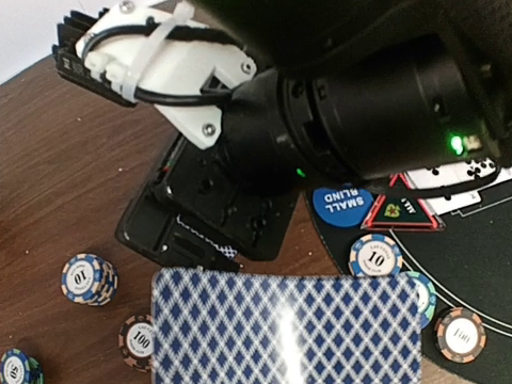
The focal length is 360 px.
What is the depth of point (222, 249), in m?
0.173
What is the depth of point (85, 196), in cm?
30.9
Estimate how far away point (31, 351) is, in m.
0.247
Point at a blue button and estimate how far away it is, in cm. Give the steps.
Position in the image: (341, 208)
Edges: (314, 208), (370, 208)
Apparent size = 370 - 314 = 56 px
Physical size ~ 4.6 cm
Depth = focal length * physical size / apparent size = 360 * 4.6 / 56 = 29.6 cm
